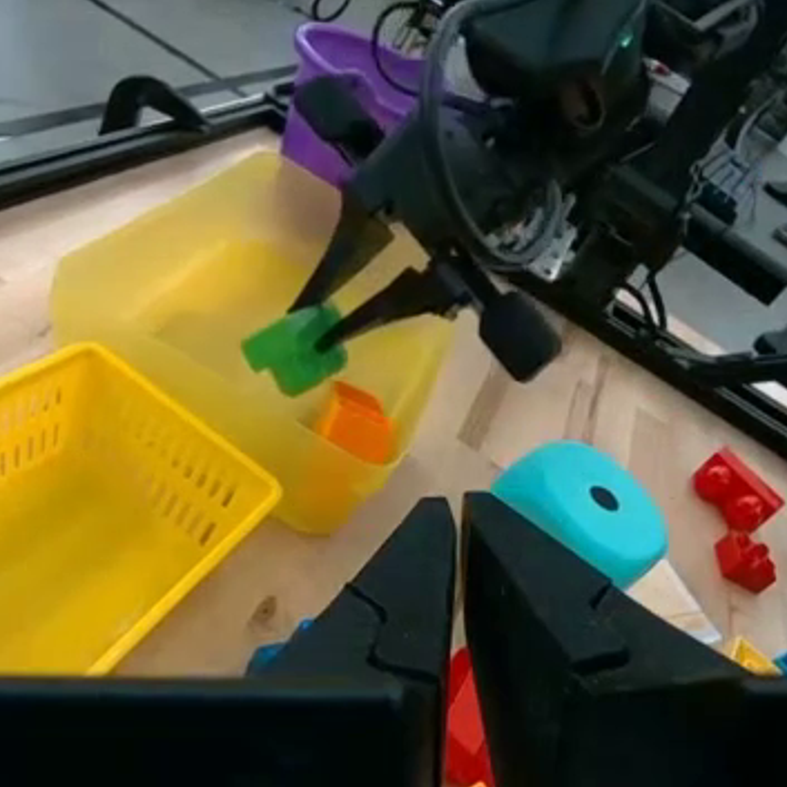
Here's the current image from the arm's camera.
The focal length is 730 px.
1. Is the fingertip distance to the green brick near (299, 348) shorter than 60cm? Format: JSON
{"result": true}
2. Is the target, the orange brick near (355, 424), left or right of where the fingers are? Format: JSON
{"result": "left"}
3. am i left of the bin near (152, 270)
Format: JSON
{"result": false}
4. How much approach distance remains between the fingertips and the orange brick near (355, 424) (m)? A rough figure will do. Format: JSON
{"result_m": 0.24}
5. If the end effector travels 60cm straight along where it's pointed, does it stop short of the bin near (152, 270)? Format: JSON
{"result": false}
